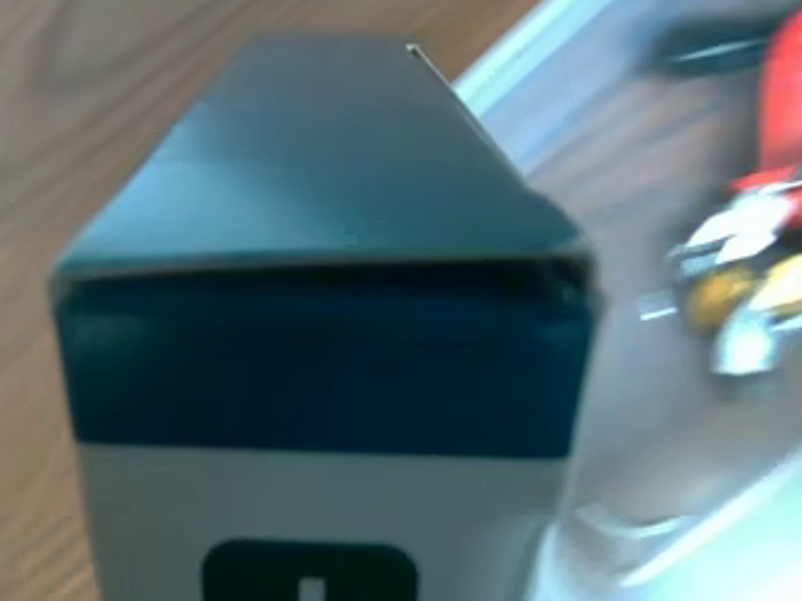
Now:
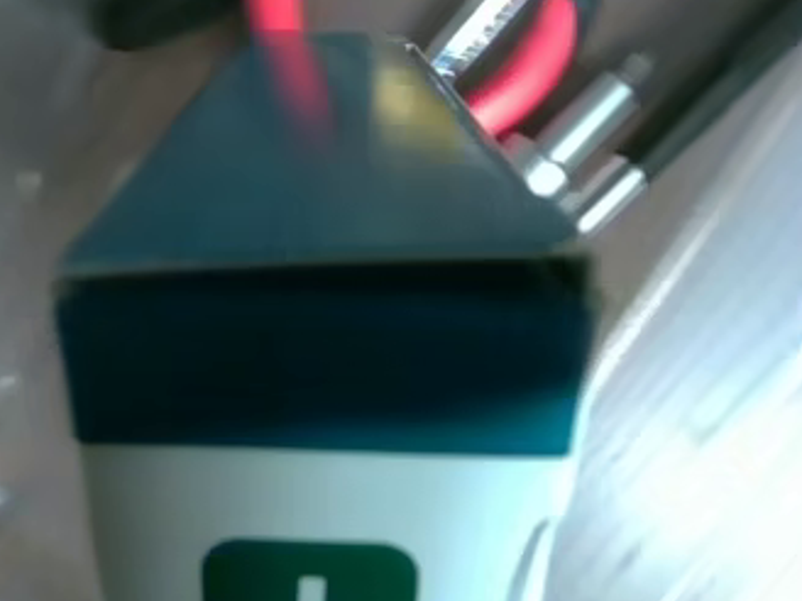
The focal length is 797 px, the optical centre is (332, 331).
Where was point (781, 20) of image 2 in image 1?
out of view
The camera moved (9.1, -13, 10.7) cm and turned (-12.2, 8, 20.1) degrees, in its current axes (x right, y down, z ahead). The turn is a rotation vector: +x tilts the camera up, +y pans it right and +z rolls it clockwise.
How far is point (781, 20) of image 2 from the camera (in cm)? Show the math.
Same point in image 1: out of view, so can't triangulate
Estimated depth ≈ 18.6 cm
